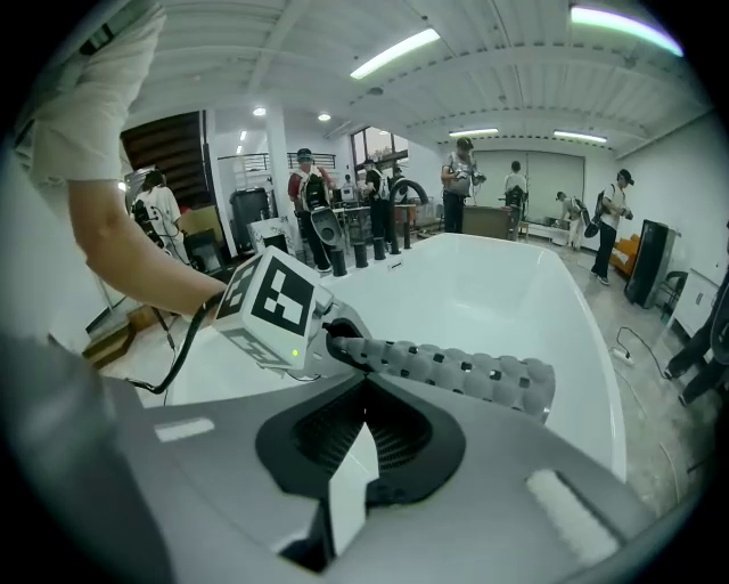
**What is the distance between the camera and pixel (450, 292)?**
about 44.0in

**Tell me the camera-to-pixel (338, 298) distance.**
about 20.2in

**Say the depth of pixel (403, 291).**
about 29.2in

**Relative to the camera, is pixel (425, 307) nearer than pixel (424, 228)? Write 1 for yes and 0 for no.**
1

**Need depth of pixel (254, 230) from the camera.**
about 67.1in

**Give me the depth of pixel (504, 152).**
about 130.8in

